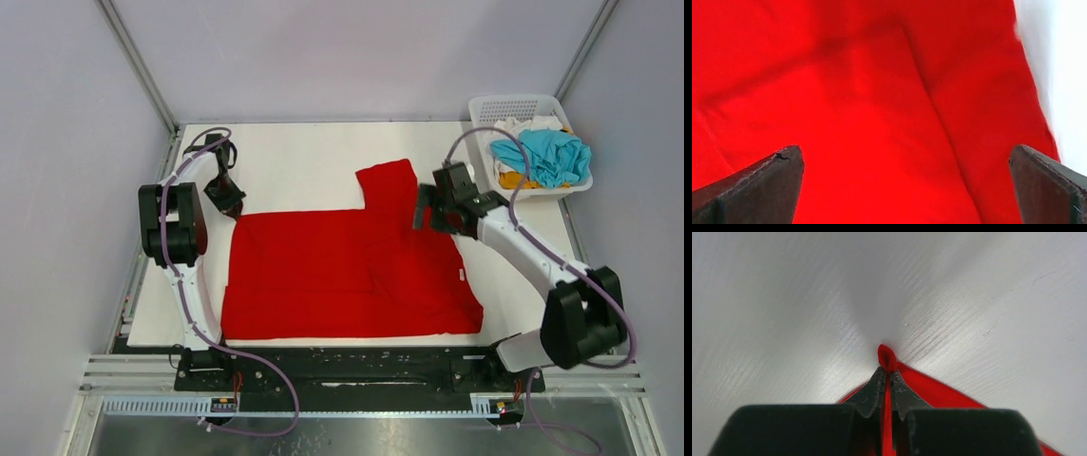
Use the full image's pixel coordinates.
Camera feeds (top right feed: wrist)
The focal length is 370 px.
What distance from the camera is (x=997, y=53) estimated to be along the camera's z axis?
0.755ft

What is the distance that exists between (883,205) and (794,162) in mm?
148

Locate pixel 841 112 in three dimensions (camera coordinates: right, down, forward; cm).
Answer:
(-3.3, 0.0, 25.9)

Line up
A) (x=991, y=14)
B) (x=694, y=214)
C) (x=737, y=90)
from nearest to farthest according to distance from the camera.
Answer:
1. (x=694, y=214)
2. (x=991, y=14)
3. (x=737, y=90)

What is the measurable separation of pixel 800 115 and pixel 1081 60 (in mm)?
191

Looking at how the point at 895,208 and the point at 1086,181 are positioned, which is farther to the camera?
the point at 895,208

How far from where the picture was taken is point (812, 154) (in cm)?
27.2

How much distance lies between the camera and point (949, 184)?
0.868ft

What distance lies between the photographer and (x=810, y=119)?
0.866 feet

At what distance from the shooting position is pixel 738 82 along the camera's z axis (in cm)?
26.3

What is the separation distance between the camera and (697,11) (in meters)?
0.251

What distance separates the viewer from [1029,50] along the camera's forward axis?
230mm

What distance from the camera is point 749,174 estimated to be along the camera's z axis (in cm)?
11.2

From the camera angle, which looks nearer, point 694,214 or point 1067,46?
point 694,214

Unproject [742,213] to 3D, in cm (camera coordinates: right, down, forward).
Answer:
(-3.9, 2.7, 9.9)

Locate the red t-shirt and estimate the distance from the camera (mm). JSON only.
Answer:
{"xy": [841, 71], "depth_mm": 250}

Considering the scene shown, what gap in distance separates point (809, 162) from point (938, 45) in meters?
0.127

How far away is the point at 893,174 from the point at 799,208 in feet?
0.264
